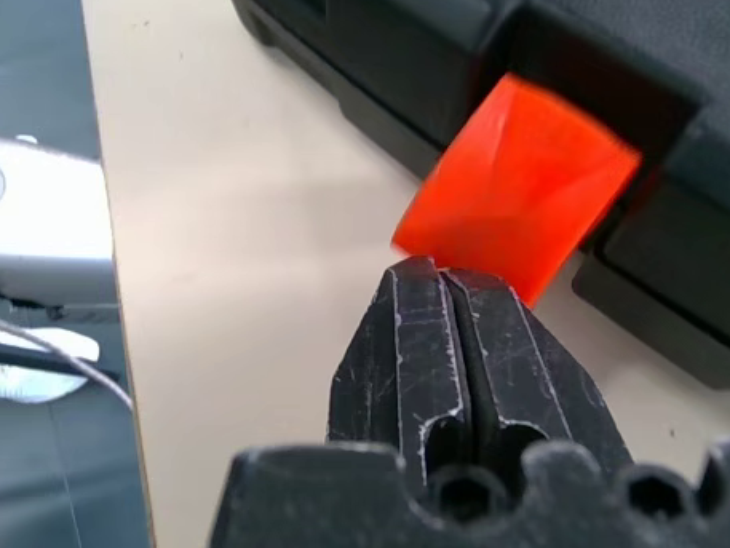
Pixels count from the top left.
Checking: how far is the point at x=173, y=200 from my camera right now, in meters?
0.170 m
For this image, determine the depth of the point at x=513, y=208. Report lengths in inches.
4.0 in
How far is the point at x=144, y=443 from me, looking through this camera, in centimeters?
14.4 cm
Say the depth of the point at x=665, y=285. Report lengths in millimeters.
113 mm
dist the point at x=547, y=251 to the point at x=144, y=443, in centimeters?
9.8 cm
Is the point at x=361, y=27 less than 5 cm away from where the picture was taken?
no
